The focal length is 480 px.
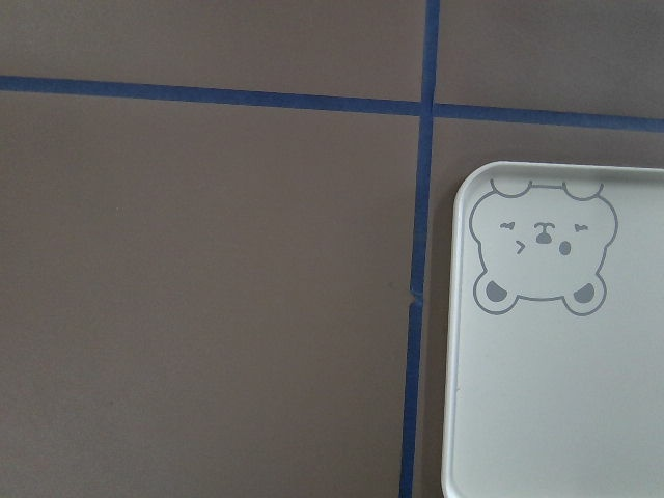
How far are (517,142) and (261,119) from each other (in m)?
0.18

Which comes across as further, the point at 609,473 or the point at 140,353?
the point at 609,473

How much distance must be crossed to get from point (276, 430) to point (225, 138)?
8.33 inches

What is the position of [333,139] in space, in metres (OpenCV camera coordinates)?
(0.001, -0.079, 0.341)

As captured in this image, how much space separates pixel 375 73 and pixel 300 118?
62 mm

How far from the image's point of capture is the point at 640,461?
0.37 m

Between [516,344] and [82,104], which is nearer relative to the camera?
[82,104]

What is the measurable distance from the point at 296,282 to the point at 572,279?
0.670 ft

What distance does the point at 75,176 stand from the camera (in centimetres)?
33.0

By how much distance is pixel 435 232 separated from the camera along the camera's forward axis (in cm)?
35.0

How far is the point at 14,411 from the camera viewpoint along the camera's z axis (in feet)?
1.10

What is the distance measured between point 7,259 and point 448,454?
0.34 metres

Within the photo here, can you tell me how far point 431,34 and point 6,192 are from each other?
1.028 ft

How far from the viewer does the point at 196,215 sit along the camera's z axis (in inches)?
13.29

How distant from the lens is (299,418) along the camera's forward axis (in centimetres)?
35.1

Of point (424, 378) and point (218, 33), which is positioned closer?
point (218, 33)

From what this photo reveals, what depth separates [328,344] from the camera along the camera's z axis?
35.0 cm

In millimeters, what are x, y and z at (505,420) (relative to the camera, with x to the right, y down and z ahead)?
(129, 126, 359)

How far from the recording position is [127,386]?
341 mm

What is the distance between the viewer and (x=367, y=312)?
1.149 ft

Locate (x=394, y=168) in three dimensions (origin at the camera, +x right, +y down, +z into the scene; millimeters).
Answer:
(44, -60, 346)
